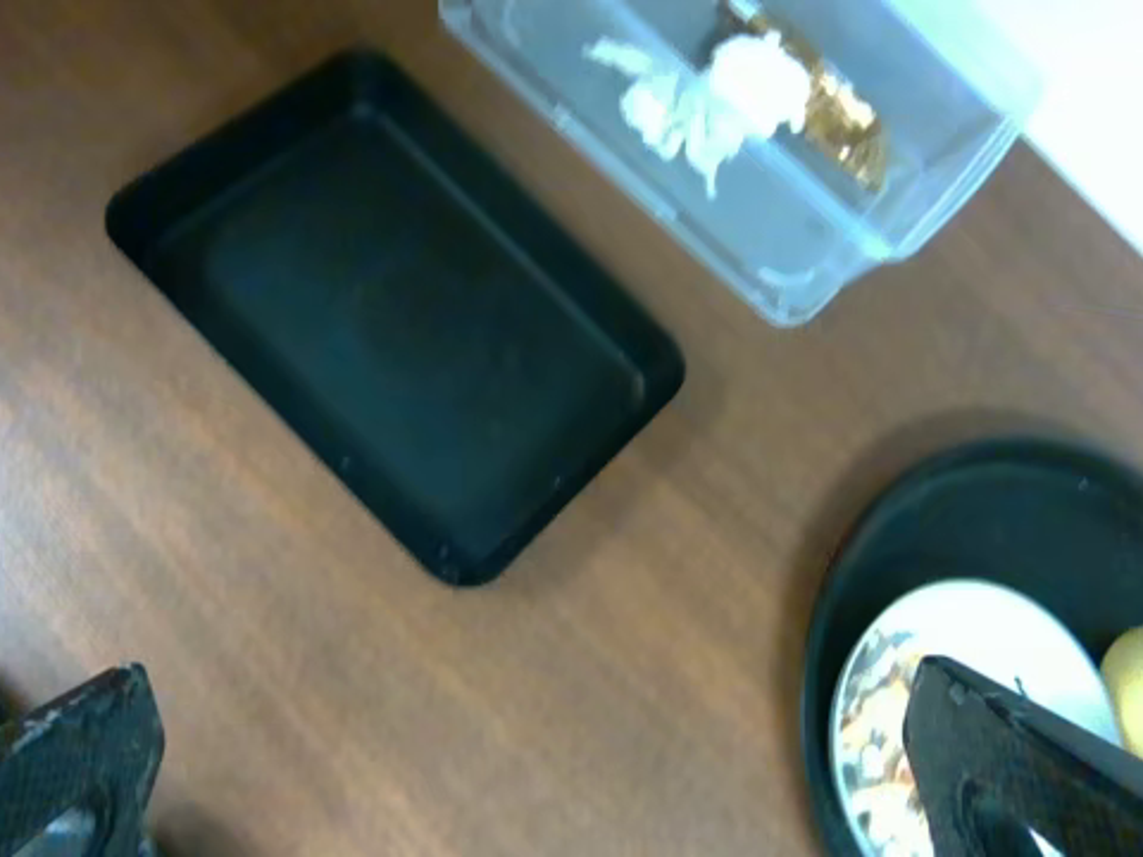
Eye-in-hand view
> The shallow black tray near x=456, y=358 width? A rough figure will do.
189 millimeters
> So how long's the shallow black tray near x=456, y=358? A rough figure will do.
273 millimeters
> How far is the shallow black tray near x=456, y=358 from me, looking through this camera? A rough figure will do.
437 millimeters
